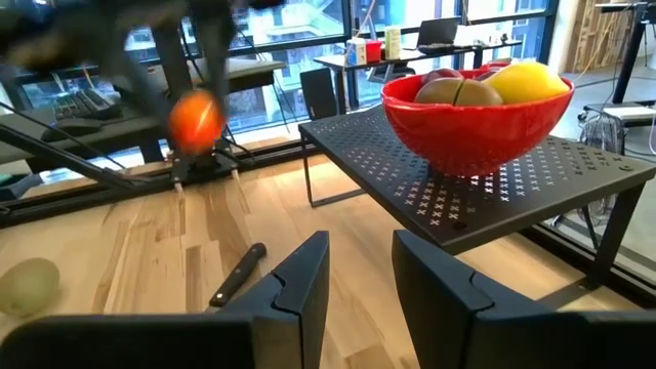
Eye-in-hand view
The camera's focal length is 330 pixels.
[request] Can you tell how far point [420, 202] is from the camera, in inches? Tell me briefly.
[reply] About 10.2 in.
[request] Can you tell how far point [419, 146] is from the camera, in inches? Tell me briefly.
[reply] Looks like 10.2 in.
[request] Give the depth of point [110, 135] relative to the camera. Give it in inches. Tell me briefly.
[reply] 32.0 in.
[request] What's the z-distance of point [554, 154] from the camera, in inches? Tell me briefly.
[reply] Depth: 12.3 in.
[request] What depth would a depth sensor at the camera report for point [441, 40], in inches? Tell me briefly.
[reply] Depth: 102.9 in.
